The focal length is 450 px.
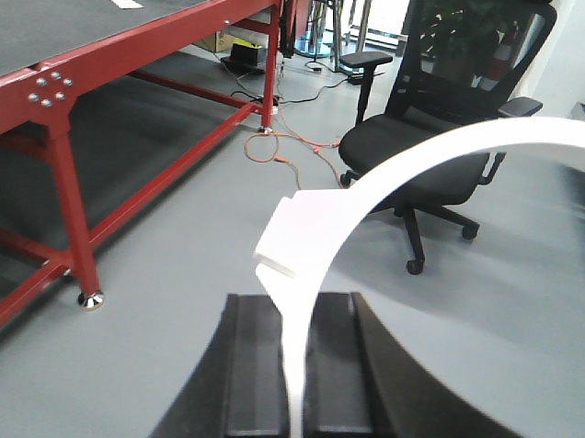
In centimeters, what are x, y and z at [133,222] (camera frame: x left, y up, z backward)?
(62.8, -1.4, -181.1)

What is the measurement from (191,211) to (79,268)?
0.62 m

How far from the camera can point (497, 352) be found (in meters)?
1.54

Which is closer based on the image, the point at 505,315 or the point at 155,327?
the point at 155,327

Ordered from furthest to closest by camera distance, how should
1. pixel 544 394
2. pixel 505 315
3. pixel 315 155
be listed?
1. pixel 315 155
2. pixel 505 315
3. pixel 544 394

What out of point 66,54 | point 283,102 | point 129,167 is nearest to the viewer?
point 66,54

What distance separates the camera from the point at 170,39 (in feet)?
4.61

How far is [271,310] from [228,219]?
1825 millimetres

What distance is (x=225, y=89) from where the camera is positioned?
9.514 feet

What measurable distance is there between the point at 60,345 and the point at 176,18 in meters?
1.05

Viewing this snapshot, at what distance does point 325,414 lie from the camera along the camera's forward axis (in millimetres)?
78

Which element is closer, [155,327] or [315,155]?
[155,327]

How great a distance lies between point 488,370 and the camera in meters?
1.48

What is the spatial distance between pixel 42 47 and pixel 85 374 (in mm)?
881

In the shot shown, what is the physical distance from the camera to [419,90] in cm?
188.3

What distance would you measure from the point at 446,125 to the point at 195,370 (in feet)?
6.45

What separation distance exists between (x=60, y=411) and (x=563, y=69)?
2.79m

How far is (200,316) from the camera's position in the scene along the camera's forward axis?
1504 millimetres

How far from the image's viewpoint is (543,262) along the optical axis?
75.95 inches

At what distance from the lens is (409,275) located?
1772 millimetres

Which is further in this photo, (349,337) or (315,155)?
(315,155)

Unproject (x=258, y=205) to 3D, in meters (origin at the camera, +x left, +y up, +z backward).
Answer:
(0.147, 0.061, -2.003)

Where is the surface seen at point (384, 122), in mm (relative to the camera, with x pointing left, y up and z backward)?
(-383, 404, -1880)
